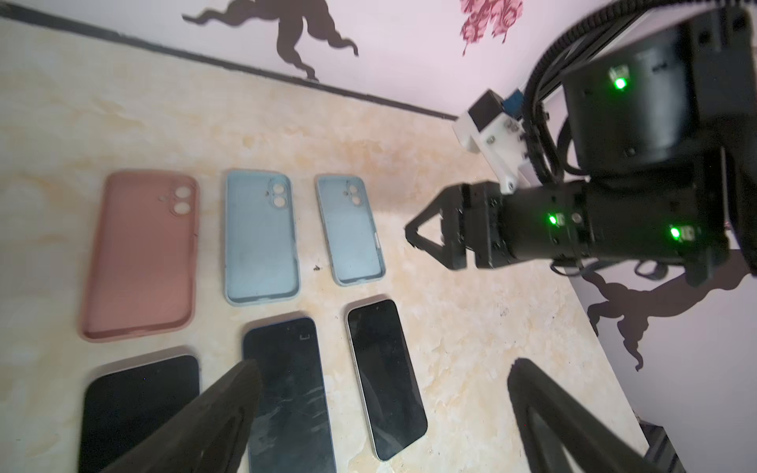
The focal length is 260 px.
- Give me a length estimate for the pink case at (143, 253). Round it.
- About 15 cm.
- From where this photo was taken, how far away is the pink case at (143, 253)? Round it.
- About 25 cm.
